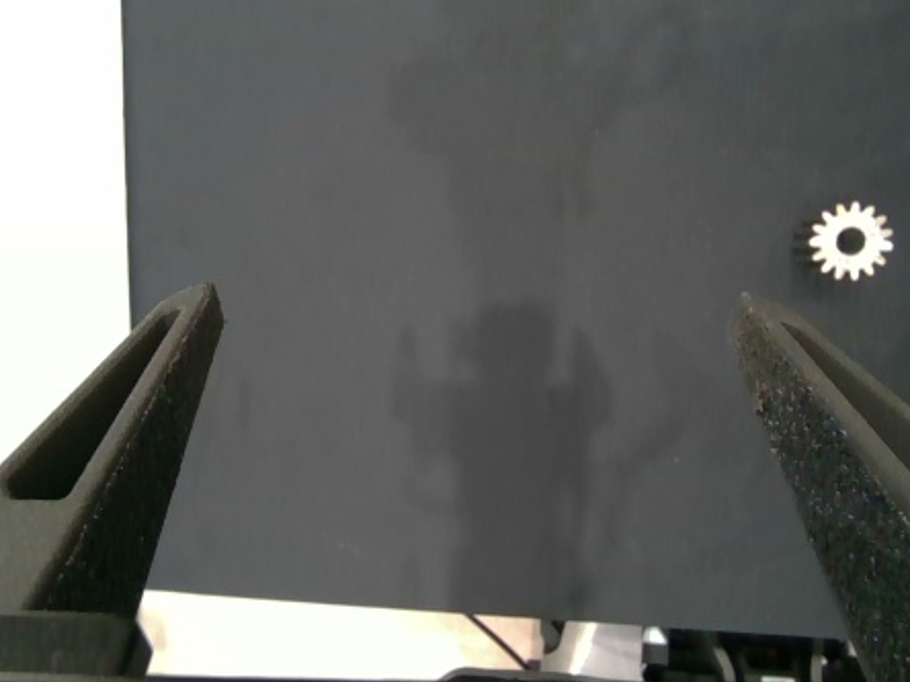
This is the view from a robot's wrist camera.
need width of the smaller gear located at column 851, row 244
Use centimeters.
4.0 centimeters
Please report the distance between the lens and the smaller gear located at column 851, row 244. Use centimeters.
36.8 centimeters
